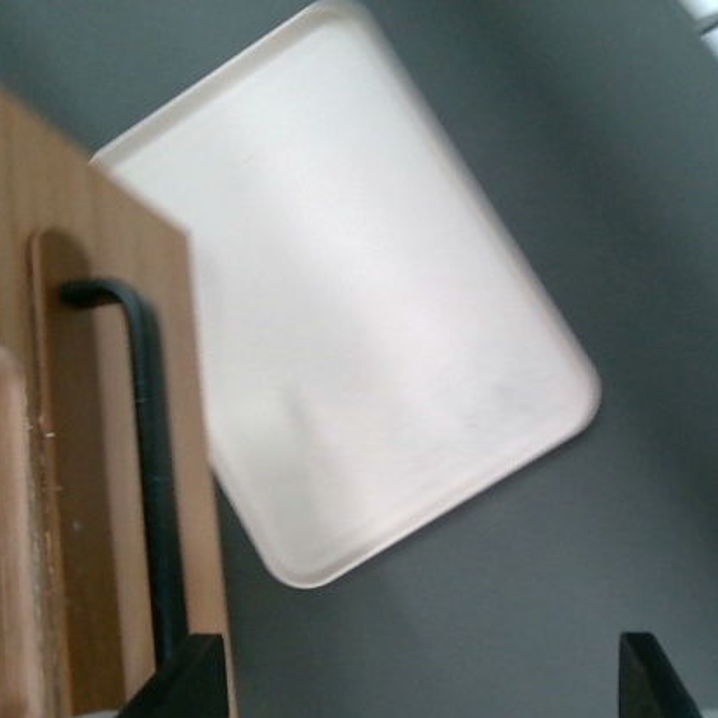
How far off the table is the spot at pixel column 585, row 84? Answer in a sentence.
Relative to the table, the height of the spot at pixel column 585, row 84 is 0 millimeters.
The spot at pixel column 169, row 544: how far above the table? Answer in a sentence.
Measured up from the table, the spot at pixel column 169, row 544 is at 283 millimeters.
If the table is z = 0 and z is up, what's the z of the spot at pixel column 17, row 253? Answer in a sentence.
Measured up from the table, the spot at pixel column 17, row 253 is at 307 millimeters.
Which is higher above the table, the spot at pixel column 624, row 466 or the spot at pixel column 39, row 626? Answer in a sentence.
The one that's higher is the spot at pixel column 39, row 626.
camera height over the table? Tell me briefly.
The camera is 489 millimeters above the table.
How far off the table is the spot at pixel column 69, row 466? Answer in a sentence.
Measured up from the table, the spot at pixel column 69, row 466 is at 301 millimeters.
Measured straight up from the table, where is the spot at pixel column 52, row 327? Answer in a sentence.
The spot at pixel column 52, row 327 is 299 millimeters above the table.
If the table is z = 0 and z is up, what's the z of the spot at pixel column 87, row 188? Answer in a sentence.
Relative to the table, the height of the spot at pixel column 87, row 188 is 268 millimeters.
